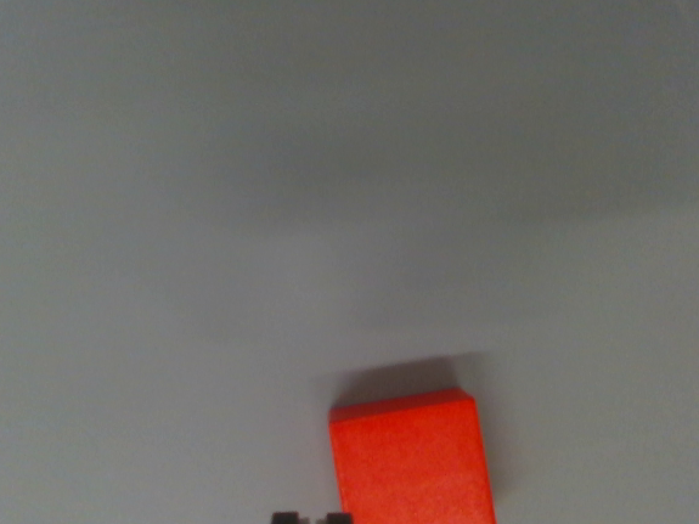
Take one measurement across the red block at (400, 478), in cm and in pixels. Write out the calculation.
Actual size ≈ 4.6 cm
Endpoints: (338, 489), (486, 464)
Apparent size = √((486 − 338)² + (489 − 464)²) = 150 px
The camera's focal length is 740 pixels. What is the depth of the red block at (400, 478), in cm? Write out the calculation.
Distance = focal length × actual size ÷ apparent size = 740 × 4.6 ÷ 150 = 22.7 cm
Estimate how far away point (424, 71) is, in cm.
24.1
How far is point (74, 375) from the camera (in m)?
0.24
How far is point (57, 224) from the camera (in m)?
0.24
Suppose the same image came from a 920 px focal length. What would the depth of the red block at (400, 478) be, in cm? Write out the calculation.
Distance = focal length × actual size ÷ apparent size = 920 × 4.6 ÷ 150 = 28.2 cm
